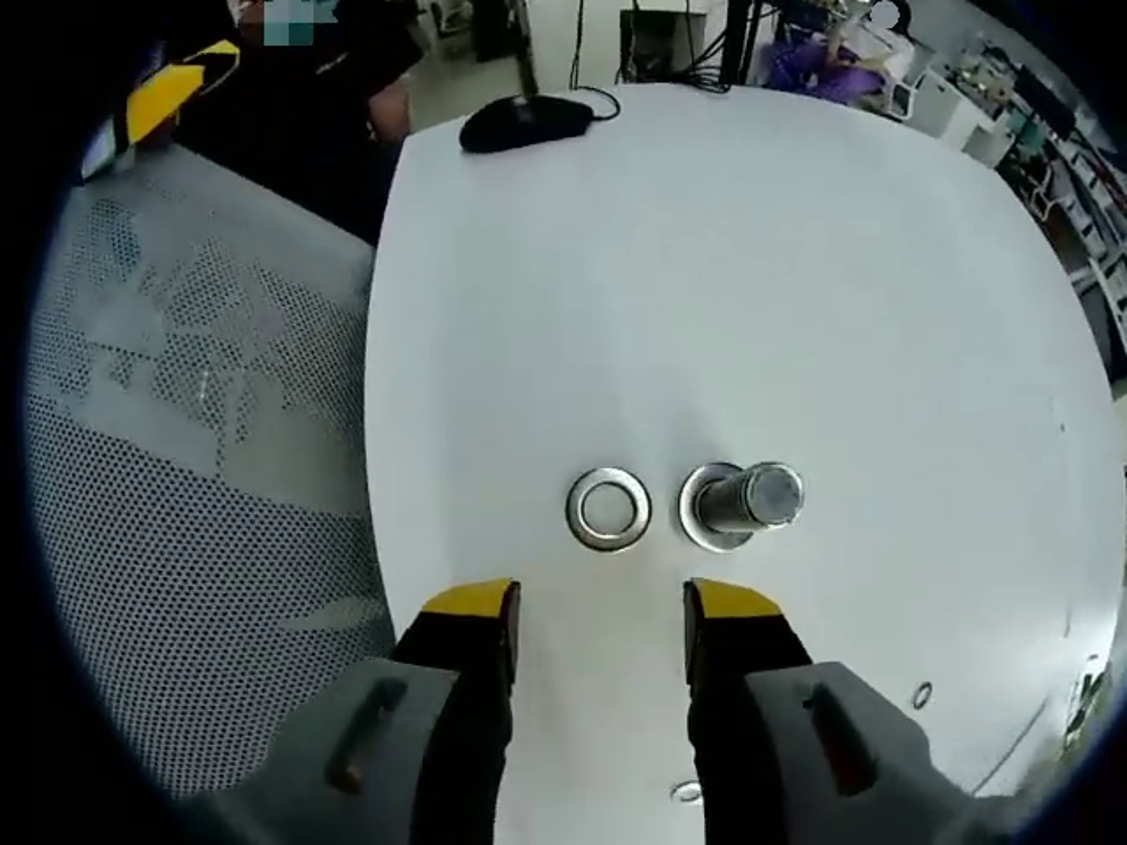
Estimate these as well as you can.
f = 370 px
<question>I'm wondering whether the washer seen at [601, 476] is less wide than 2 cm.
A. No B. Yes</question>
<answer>A.</answer>
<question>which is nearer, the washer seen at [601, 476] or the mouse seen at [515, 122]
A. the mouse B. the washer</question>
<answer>B.</answer>
